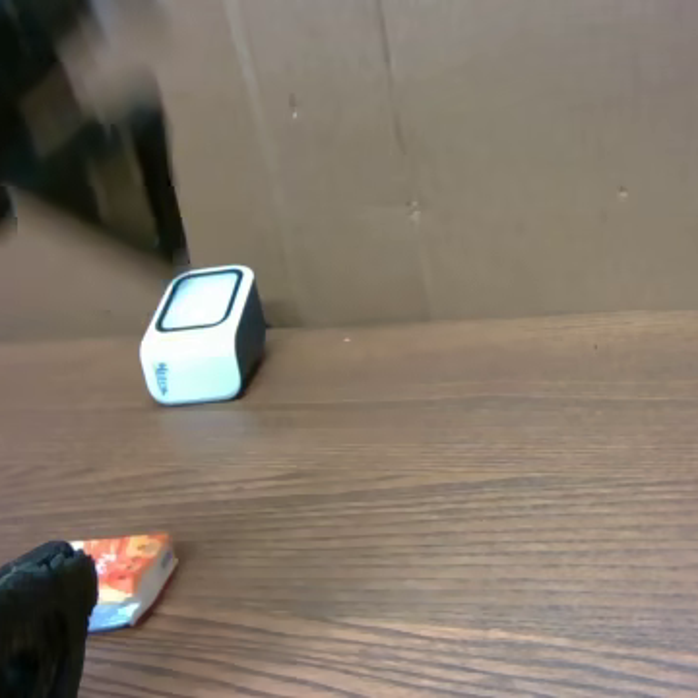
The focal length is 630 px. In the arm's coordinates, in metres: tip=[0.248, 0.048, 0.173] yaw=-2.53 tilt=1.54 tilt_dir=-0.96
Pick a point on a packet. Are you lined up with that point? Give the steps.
Packet: at (119, 578)
Where the gripper would land if lowered vertically: below the image
Offset right in the image ≈ -0.185 m
Offset up in the image ≈ 0.176 m
Image right, in the arm's axes = (cos(yaw), sin(yaw)) = (cos(-2.53), sin(-2.53)) = (-0.819, -0.574)
Image up, in the arm's axes = (-sin(yaw), cos(yaw)) = (0.574, -0.819)
Move = offset right * image right + offset up * image up = -0.185 * (-0.819, -0.574) + 0.176 * (0.574, -0.819) = (0.253, -0.038) m
Goal = tip + move = (0.248, 0.048) + (0.253, -0.038) = (0.501, 0.010) m
Distance to move = sqrt(0.253^2 + (-0.038)^2) = 0.256 m
Lined up (within 0.02 m)? 0.256 >= 0.02, so no
